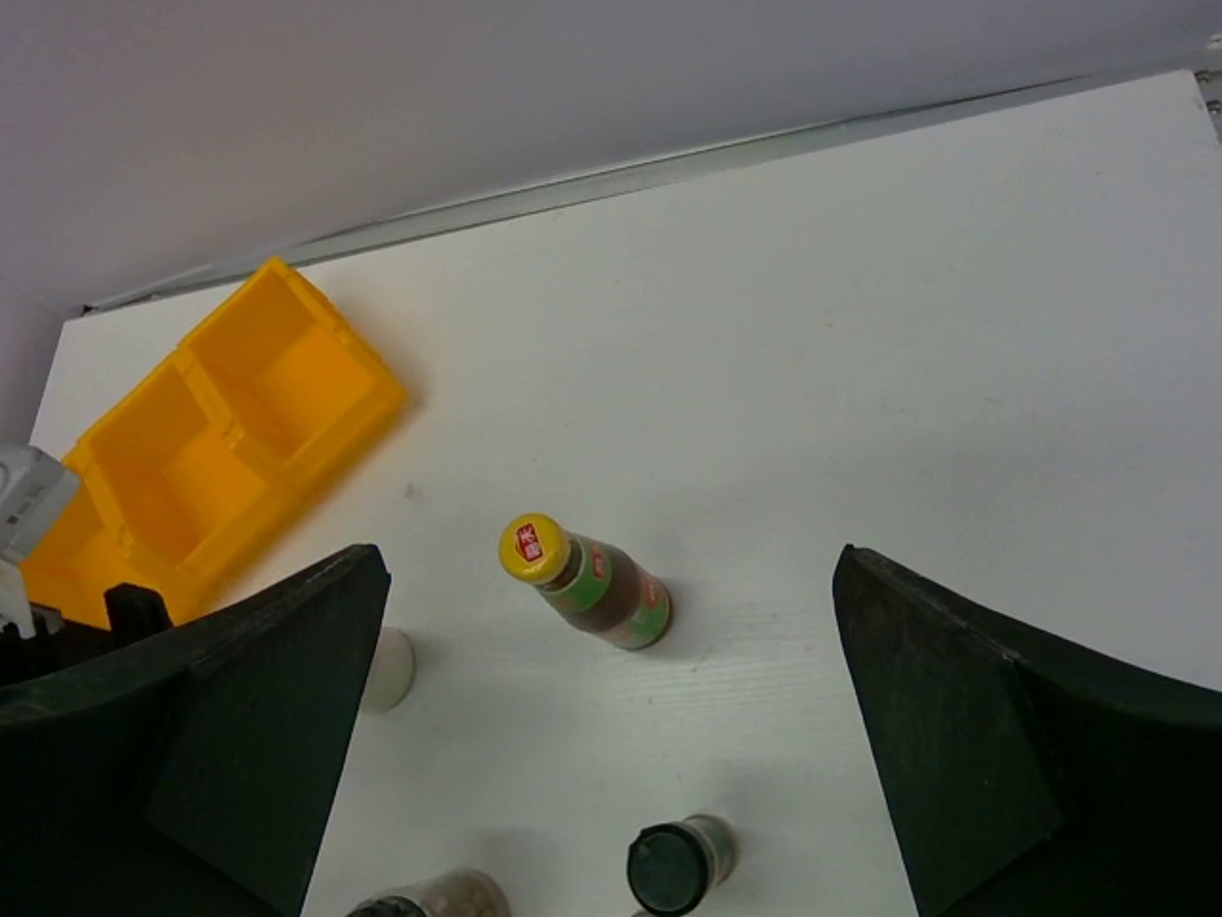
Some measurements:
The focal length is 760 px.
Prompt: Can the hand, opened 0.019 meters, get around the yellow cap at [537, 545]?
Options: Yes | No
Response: No

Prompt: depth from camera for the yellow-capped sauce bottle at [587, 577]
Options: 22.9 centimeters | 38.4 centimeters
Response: 38.4 centimeters

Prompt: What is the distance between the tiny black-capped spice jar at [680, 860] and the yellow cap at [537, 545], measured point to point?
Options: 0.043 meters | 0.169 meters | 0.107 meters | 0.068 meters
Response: 0.169 meters

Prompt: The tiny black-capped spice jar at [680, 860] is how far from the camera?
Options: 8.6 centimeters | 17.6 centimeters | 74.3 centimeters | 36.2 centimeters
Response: 36.2 centimeters

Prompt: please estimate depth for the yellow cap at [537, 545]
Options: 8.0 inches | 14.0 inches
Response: 14.0 inches

